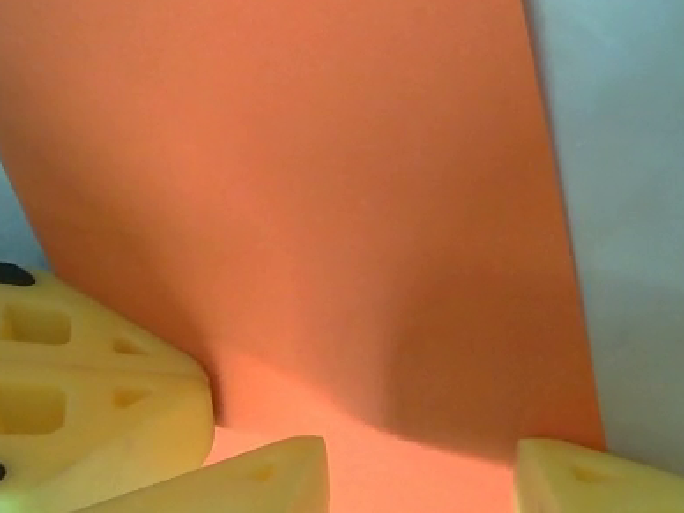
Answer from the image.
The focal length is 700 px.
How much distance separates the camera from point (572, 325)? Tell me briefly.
Estimated at 77 millimeters.
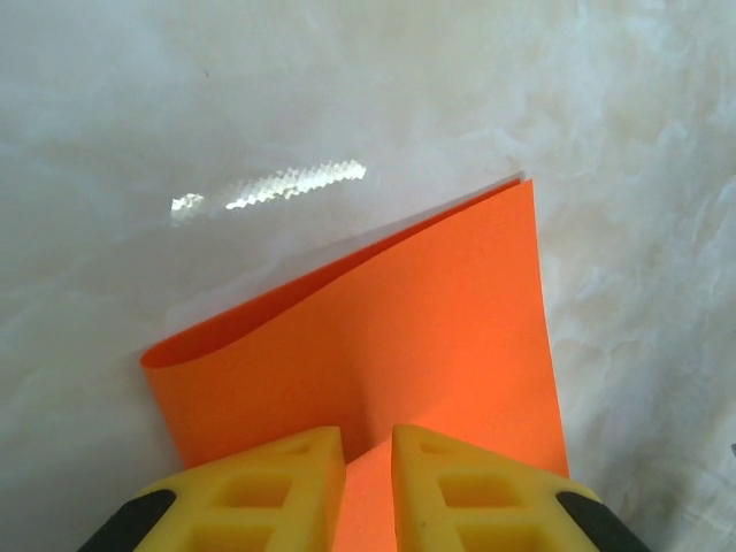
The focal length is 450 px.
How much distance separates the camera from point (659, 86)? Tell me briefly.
Estimated at 137 millimeters.
